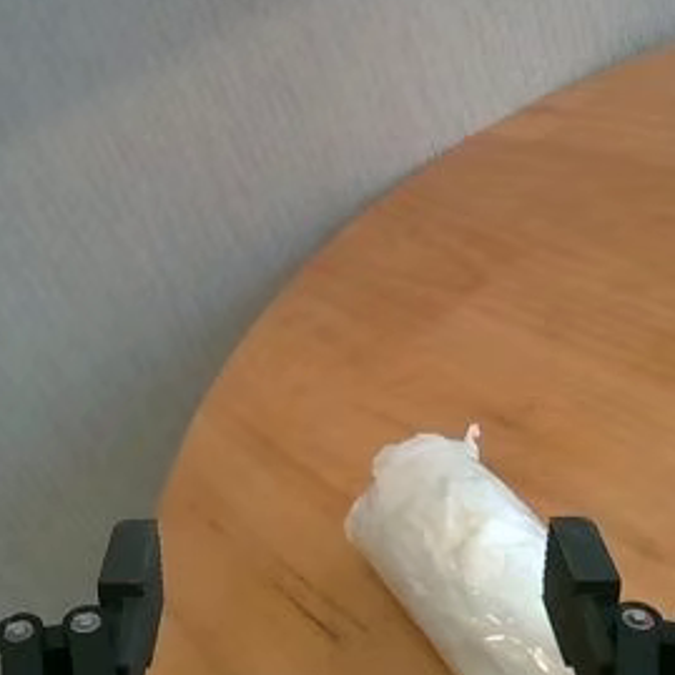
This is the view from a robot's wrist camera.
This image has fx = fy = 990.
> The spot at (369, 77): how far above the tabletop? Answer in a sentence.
It's 6.1 cm up.
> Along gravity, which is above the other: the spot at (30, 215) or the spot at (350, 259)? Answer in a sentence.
The spot at (30, 215) is higher.
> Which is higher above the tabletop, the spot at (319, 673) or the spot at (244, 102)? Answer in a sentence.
It's the spot at (244, 102).
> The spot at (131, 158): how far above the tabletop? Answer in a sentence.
Its height is 8.3 cm.
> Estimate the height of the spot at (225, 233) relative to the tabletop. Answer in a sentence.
It's 2.0 cm up.
